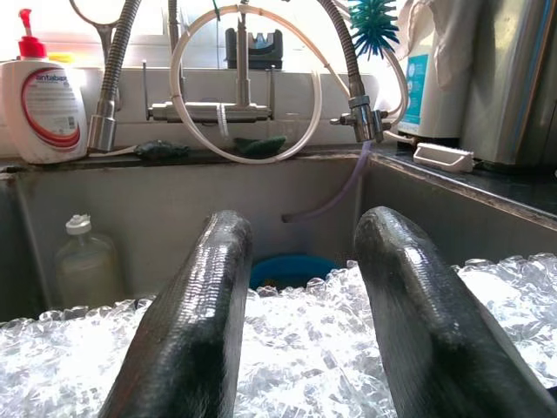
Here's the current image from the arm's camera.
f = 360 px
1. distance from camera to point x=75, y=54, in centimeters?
Point x=75, y=54 sits about 50.8 centimeters away.
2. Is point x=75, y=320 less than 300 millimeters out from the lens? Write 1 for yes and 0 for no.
1
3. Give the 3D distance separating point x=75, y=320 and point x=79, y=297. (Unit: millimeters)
Somewhere around 394 millimeters.
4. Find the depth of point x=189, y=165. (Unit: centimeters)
Estimated at 50.8 centimeters.
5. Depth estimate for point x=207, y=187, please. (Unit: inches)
About 20.8 inches from the camera.
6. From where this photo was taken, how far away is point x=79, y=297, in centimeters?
It's roughly 46.6 centimeters from the lens.
